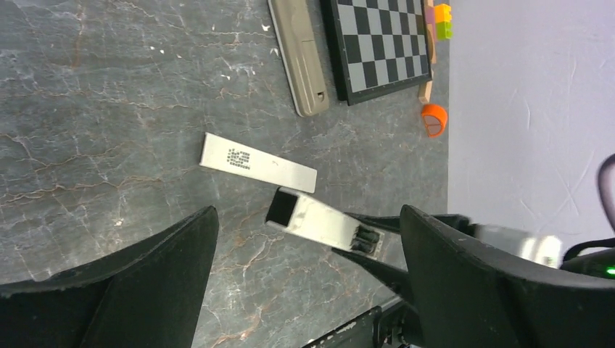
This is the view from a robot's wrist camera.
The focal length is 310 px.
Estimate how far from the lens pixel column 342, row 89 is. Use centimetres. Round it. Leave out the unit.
40
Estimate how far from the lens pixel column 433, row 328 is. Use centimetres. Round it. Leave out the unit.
11
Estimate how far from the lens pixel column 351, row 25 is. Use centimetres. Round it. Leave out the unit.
40
